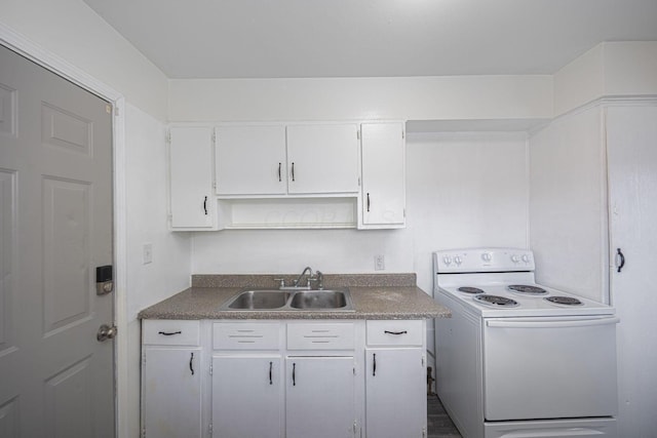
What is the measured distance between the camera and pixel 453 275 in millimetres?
2102

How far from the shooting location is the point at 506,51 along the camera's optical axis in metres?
1.64

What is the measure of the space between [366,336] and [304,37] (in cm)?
176

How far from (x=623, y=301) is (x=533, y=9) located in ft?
5.63

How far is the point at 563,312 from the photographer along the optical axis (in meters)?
1.52

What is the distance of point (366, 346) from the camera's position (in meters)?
1.54

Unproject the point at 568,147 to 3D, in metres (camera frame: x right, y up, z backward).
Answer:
(1.65, 0.50, -1.82)

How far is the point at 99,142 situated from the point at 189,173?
0.59 m

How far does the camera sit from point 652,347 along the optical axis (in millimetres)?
1569

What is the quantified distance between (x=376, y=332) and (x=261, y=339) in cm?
68

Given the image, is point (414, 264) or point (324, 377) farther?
point (414, 264)

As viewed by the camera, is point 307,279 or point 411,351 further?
point 307,279

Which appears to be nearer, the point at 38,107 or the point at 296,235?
the point at 38,107

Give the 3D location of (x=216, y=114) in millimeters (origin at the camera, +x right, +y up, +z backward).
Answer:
(-815, 759, -1912)

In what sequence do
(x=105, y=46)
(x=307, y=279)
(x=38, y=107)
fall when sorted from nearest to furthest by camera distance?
(x=38, y=107) → (x=105, y=46) → (x=307, y=279)

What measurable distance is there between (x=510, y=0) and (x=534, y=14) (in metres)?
0.21

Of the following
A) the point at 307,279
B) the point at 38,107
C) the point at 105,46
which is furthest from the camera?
the point at 307,279

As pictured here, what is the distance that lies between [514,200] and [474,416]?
163 cm

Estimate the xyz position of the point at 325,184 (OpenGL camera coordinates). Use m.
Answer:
(-0.02, 0.25, -1.86)

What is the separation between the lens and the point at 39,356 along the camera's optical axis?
1026 millimetres

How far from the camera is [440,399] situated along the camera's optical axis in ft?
6.85

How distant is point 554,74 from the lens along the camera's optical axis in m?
1.88

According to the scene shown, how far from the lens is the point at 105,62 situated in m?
1.37
